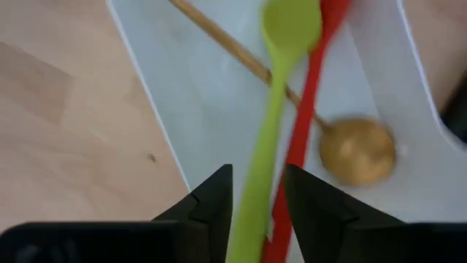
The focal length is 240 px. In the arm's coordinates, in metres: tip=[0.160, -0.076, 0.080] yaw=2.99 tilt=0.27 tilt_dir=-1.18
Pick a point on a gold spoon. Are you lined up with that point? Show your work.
Gold spoon: at (350, 149)
Going straight down, the gripper lands at: (260, 160)
Error right in the image ≈ 0.062 m
Error up in the image ≈ 0.000 m
Image right, in the arm's axes = (cos(yaw), sin(yaw)) = (cos(2.99), sin(2.99)) = (-0.989, 0.151)
Image up, in the arm's axes = (-sin(yaw), cos(yaw)) = (-0.151, -0.989)
Move = error right × image right + error up × image up = 0.062 × (-0.989, 0.151) + 0.000 × (-0.151, -0.989) = (-0.061, 0.009) m
Goal = tip + move = (0.160, -0.076) + (-0.061, 0.009) = (0.099, -0.067) m
Length of the move = √((-0.061)² + 0.009²) = 0.062 m
Lined up (within 0.02 m)? 0.062 ≥ 0.02, so no
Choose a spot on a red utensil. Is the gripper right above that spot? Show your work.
Red utensil: at (310, 102)
Going straight down, the gripper lands at: (260, 160)
Error right in the image ≈ 0.031 m
Error up in the image ≈ 0.032 m
Image right, in the arm's axes = (cos(yaw), sin(yaw)) = (cos(2.99), sin(2.99)) = (-0.989, 0.151)
Image up, in the arm's axes = (-sin(yaw), cos(yaw)) = (-0.151, -0.989)
Move = error right × image right + error up × image up = 0.031 × (-0.989, 0.151) + 0.032 × (-0.151, -0.989) = (-0.035, -0.027) m
Goal = tip + move = (0.160, -0.076) + (-0.035, -0.027) = (0.125, -0.103) m
Length of the move = √((-0.035)² + (-0.027)²) = 0.044 m
Lined up (within 0.02 m)? 0.044 ≥ 0.02, so no
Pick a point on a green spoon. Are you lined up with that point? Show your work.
Green spoon: at (281, 66)
Going straight down, the gripper lands at: (260, 160)
Error right in the image ≈ 0.012 m
Error up in the image ≈ 0.055 m
Image right, in the arm's axes = (cos(yaw), sin(yaw)) = (cos(2.99), sin(2.99)) = (-0.989, 0.151)
Image up, in the arm's axes = (-sin(yaw), cos(yaw)) = (-0.151, -0.989)
Move = error right × image right + error up × image up = 0.012 × (-0.989, 0.151) + 0.055 × (-0.151, -0.989) = (-0.020, -0.053) m
Goal = tip + move = (0.160, -0.076) + (-0.020, -0.053) = (0.140, -0.129) m
Length of the move = √((-0.020)² + (-0.053)²) = 0.057 m
Lined up (within 0.02 m)? 0.057 ≥ 0.02, so no
